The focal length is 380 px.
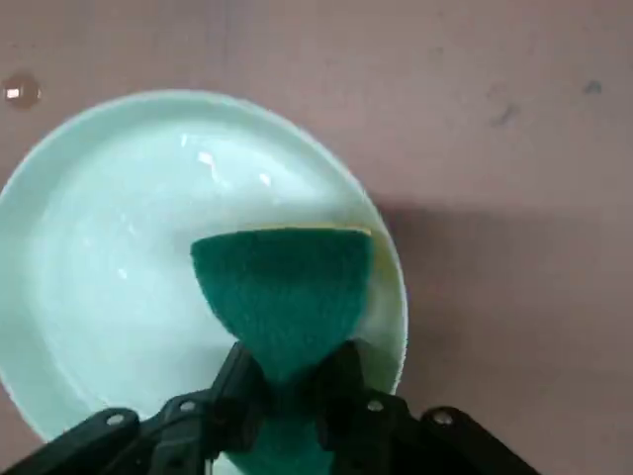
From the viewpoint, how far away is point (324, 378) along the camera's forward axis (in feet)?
0.38

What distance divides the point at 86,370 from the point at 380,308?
143 mm

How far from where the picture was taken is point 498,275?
162 millimetres

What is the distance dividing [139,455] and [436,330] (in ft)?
0.41

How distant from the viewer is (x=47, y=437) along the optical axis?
0.17 meters

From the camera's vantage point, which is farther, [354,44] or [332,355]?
[354,44]

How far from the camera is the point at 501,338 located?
16.6 cm

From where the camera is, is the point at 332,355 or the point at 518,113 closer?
the point at 332,355

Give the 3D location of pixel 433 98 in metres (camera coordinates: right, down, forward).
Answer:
(0.046, -0.058, 0.153)

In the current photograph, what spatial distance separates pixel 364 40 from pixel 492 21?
0.05m

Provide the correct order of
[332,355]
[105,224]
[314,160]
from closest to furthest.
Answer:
1. [332,355]
2. [314,160]
3. [105,224]

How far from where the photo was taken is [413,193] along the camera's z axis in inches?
6.30

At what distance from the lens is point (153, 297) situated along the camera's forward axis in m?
0.17

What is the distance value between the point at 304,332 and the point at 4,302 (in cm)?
14.4

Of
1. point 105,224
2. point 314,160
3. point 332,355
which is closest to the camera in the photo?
point 332,355

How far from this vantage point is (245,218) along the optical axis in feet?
0.54

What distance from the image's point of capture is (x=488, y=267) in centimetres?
16.2

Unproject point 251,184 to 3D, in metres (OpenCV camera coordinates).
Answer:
(-0.029, -0.024, 0.161)

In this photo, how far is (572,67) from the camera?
0.481 feet

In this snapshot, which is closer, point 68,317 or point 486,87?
point 486,87

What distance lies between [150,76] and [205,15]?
0.03m

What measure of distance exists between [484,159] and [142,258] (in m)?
0.15

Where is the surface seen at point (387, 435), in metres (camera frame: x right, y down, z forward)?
(0.016, 0.045, 0.088)
